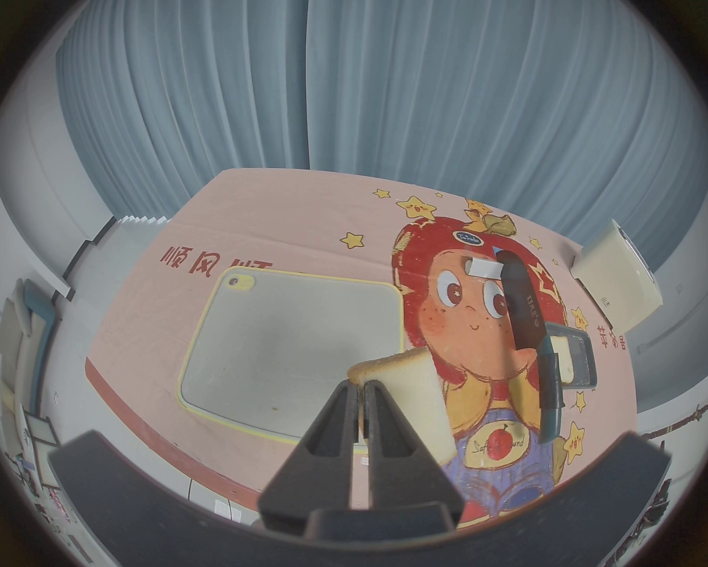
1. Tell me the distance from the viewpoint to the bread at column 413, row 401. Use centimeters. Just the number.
8.4
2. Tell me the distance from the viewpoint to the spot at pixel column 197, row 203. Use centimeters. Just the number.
36.2
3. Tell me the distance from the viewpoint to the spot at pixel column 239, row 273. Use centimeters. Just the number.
25.8
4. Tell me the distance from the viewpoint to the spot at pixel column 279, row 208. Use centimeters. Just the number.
35.0
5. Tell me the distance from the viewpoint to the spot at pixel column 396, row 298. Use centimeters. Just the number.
25.2
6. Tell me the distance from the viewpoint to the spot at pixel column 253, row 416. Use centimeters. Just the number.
16.4
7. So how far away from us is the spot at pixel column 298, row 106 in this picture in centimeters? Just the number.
65.0
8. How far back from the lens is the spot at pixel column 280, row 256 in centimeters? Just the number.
28.3
